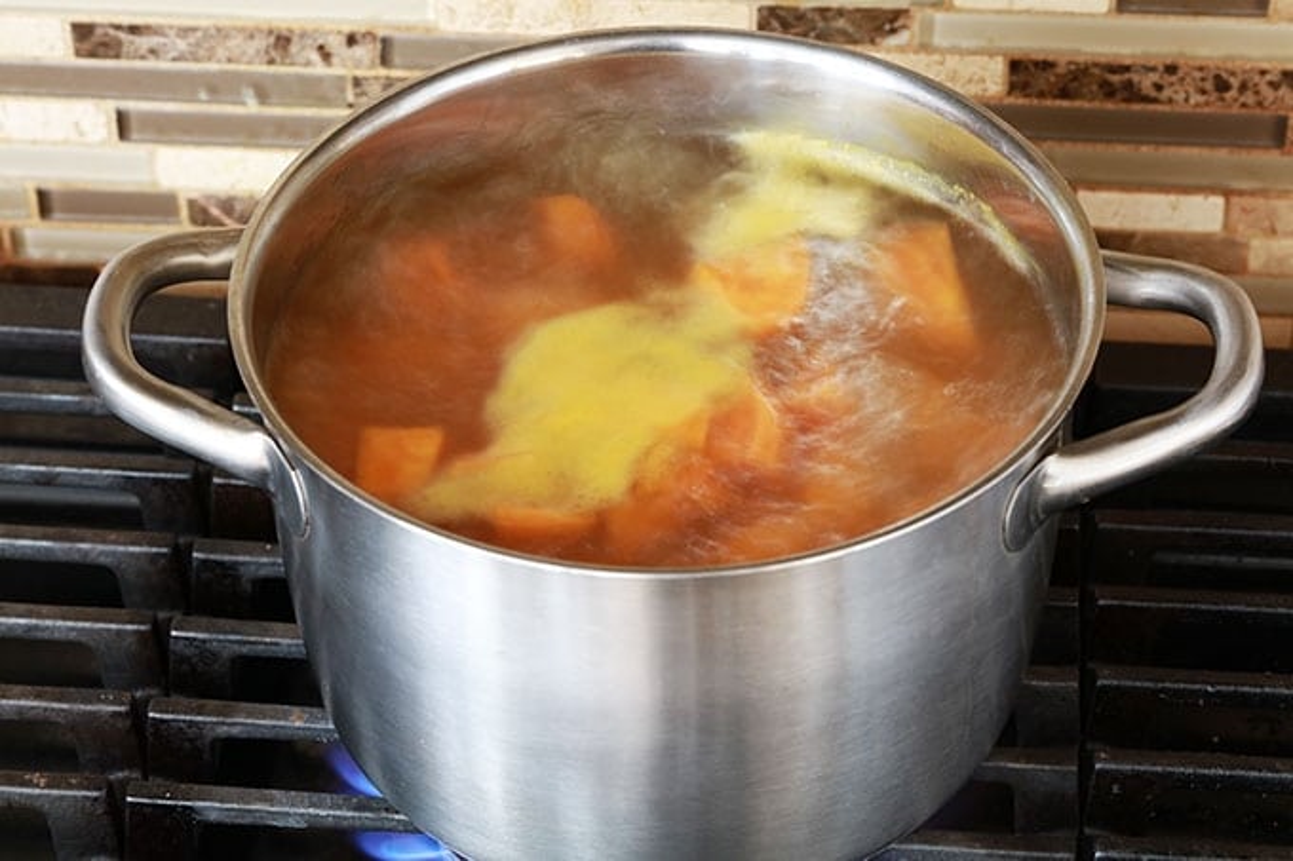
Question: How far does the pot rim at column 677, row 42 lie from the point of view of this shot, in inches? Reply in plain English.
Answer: Around 35.6 inches.

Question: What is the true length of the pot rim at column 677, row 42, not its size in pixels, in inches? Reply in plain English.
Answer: Around 10.0 inches, longest side.

